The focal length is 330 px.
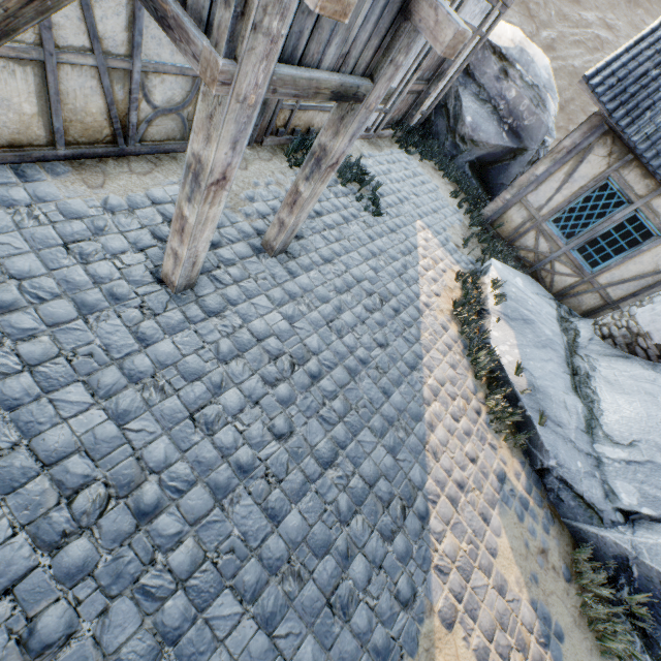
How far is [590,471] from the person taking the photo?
498 cm

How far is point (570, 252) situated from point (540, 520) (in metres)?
5.95

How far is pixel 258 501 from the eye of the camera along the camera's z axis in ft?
9.64

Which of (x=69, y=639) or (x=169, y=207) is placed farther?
(x=169, y=207)

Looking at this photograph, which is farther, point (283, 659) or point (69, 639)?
point (283, 659)

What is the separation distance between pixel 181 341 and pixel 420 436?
10.1ft

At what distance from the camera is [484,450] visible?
4746 mm

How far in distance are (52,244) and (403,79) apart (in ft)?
21.9

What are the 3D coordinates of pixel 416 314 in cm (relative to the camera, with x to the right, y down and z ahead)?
(141, -26, 541)

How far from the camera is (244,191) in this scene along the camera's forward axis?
467cm

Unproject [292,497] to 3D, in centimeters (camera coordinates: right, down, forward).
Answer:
(-35, 157, 310)

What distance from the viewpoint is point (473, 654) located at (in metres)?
3.29

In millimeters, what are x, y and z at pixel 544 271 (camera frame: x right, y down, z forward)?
(5274, -1461, 8133)

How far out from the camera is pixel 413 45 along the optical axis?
2.57 meters

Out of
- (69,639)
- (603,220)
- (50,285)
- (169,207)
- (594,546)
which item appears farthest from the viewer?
(603,220)

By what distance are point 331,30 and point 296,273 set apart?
2.68 m

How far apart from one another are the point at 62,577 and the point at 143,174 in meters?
3.92

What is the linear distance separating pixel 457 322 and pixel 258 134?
4.54 meters

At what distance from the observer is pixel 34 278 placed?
2.85m

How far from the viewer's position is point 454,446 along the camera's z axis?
14.7 ft

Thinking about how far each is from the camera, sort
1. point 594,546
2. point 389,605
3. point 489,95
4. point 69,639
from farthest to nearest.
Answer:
1. point 489,95
2. point 594,546
3. point 389,605
4. point 69,639

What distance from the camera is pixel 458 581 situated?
11.7ft

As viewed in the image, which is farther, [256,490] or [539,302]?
[539,302]
